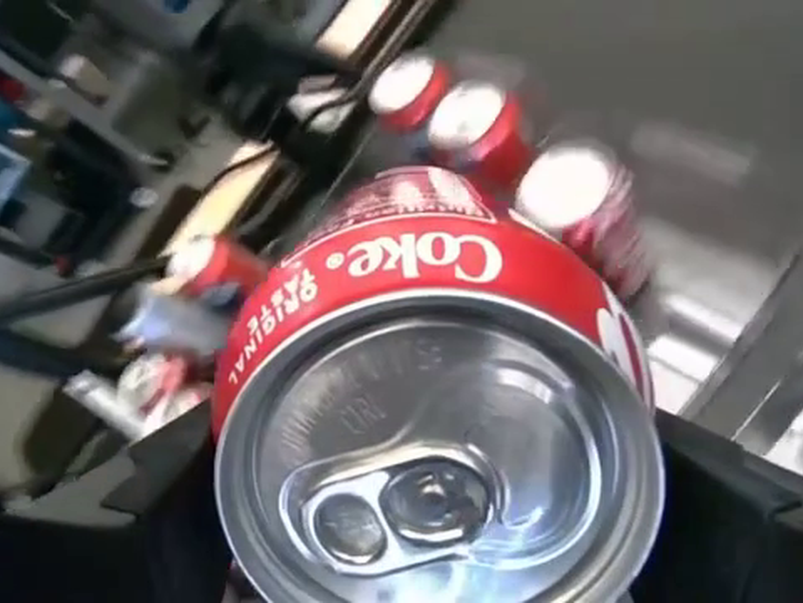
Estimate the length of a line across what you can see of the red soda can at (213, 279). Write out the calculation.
Actual span: about 6.4 cm
Edge pixels: (205, 300), (228, 241)
Span in the image = sqrt((228 - 205)^2 + (300 - 241)^2) = 63 px
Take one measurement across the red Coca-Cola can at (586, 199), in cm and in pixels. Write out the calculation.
Actual span: about 9.4 cm
Edge pixels: (537, 158), (643, 247)
Span in the image = sqrt((643 - 537)^2 + (247 - 158)^2) = 138 px
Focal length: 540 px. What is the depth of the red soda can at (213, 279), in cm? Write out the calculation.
Depth = focal length * actual span / span in the image = 540 * 6.4 / 63 = 54.9 cm
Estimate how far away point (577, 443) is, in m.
0.070
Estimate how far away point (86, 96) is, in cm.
283.6
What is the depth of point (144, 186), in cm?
263.4
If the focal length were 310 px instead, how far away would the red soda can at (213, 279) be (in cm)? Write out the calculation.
Depth = focal length * actual span / span in the image = 310 * 6.4 / 63 = 31.5 cm
